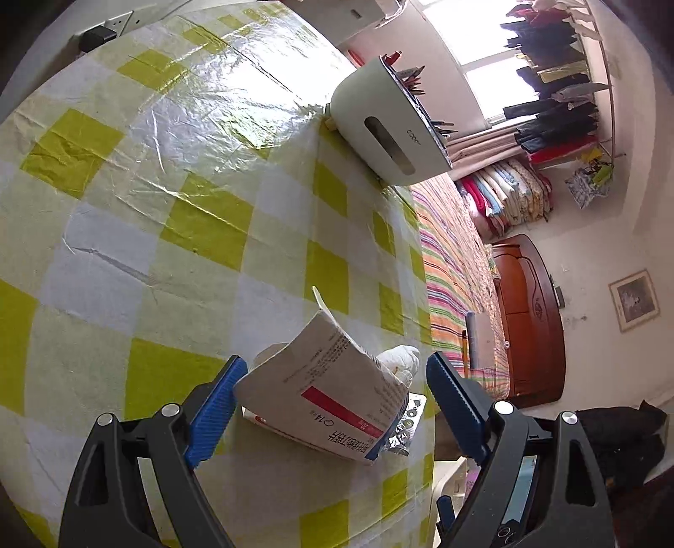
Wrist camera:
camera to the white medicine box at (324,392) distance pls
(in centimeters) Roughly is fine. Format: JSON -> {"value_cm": 12}
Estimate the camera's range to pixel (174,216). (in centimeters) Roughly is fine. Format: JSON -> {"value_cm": 13}
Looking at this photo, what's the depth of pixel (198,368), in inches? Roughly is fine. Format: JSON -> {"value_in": 5}
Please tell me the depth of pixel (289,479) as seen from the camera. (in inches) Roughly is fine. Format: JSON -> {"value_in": 5}
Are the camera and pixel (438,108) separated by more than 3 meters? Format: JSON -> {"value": false}
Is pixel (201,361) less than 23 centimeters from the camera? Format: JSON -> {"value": true}
